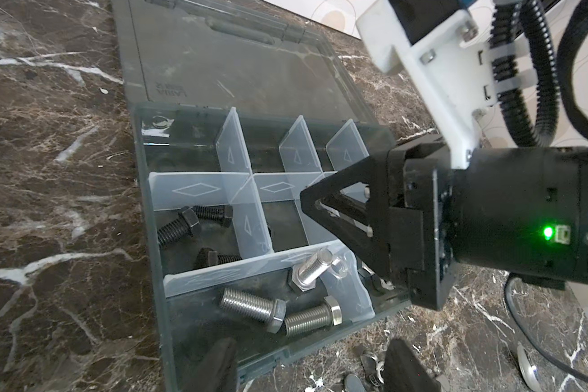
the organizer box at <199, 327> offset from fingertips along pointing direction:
95 mm.
